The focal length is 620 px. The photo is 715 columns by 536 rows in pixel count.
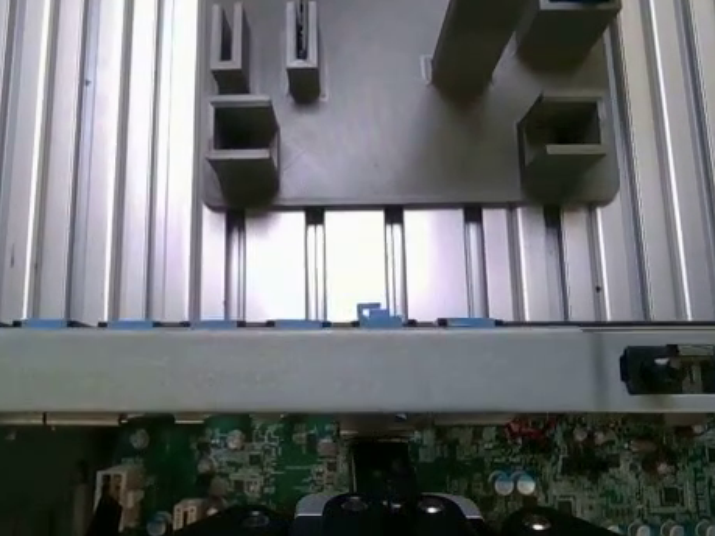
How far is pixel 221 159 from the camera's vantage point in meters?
0.27

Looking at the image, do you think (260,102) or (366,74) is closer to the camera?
(260,102)

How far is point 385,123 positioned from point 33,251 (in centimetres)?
18.6

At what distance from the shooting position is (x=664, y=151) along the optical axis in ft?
1.05

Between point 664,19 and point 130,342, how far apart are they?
1.097 ft

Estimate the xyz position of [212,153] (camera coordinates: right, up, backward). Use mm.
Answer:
(-63, 50, -266)

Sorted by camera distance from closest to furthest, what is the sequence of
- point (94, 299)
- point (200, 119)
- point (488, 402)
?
point (488, 402) < point (94, 299) < point (200, 119)

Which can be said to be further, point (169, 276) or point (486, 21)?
point (169, 276)

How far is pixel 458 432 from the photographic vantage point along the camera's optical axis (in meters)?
0.27

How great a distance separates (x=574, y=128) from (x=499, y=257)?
0.07m

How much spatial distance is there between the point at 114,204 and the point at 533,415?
0.24 m

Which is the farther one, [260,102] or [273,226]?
[273,226]

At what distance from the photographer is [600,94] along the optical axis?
271 millimetres

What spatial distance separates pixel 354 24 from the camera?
32.0 centimetres

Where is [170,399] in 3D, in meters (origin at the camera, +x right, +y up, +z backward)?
(-0.037, -0.026, -0.118)

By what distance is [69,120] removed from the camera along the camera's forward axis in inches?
12.14

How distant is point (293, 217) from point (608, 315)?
16.1 cm

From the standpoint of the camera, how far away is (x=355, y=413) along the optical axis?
0.12 m

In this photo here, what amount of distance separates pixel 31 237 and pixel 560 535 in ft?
0.92

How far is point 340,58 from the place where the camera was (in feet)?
1.04

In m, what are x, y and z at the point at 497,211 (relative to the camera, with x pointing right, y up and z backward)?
(0.070, 0.028, -0.310)

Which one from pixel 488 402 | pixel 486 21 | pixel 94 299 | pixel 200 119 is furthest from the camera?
pixel 200 119

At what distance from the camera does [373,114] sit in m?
0.31
